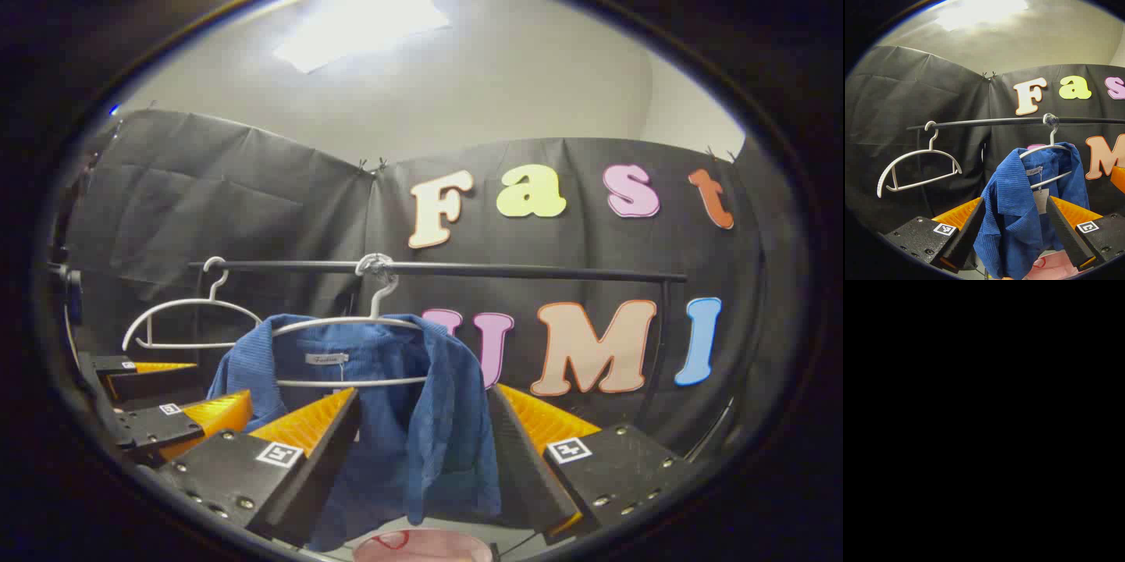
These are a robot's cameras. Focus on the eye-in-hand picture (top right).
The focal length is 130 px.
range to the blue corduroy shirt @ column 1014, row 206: 0.166 m.
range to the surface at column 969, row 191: 0.779 m.
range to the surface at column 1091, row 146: 0.490 m.
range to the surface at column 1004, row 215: 0.167 m.
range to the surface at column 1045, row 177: 0.245 m.
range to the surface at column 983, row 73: 1.194 m.
